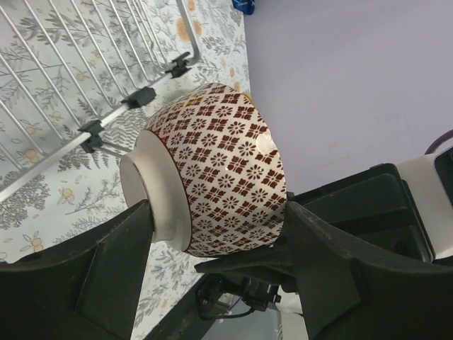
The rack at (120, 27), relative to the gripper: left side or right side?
left

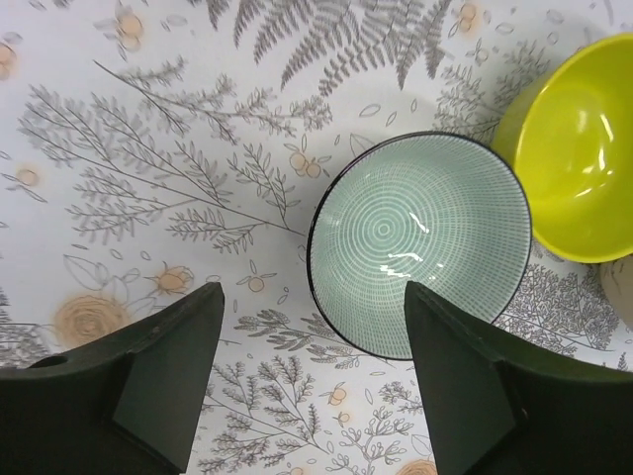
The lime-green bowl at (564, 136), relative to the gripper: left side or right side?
right

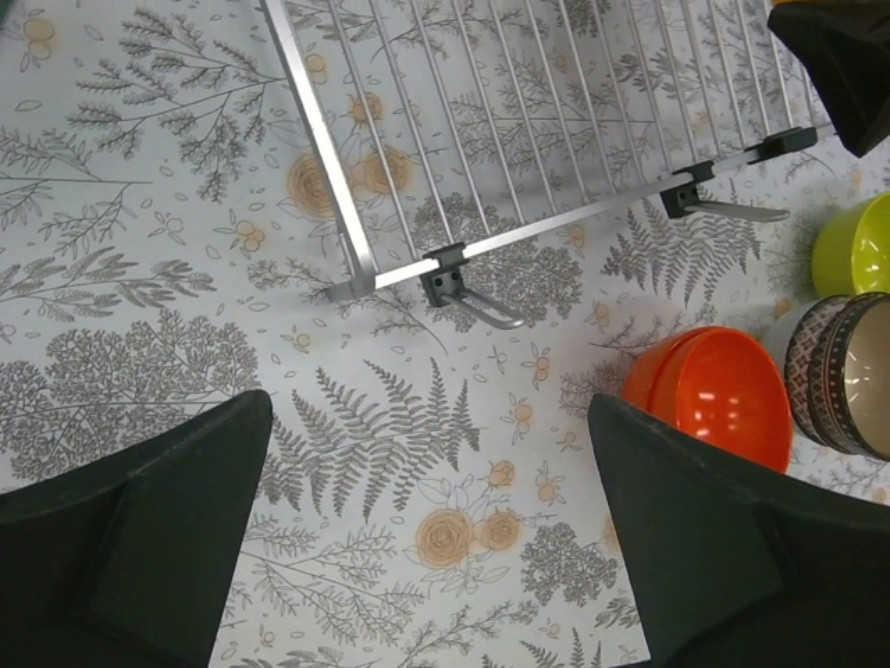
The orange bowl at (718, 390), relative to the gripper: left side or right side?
right

